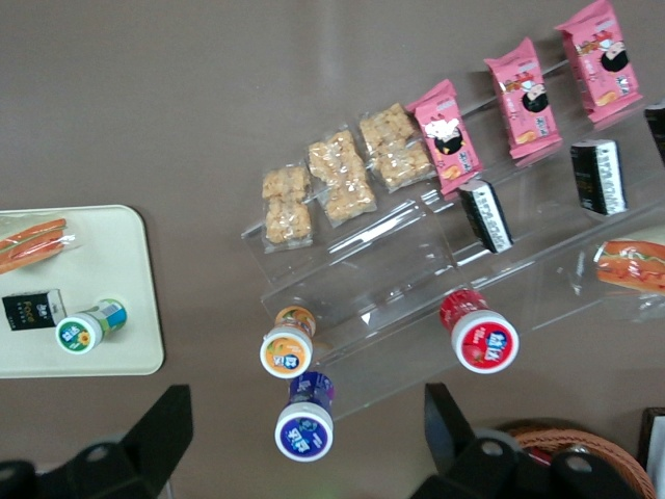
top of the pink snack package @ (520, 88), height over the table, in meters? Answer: 0.067
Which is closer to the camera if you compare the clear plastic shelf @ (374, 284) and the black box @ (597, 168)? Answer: black box
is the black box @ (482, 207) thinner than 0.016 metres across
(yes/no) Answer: No.
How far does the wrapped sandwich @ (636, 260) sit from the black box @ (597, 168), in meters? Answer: 0.097
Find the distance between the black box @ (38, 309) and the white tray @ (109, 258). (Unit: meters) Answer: 0.125
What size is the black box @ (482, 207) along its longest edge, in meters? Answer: 0.084
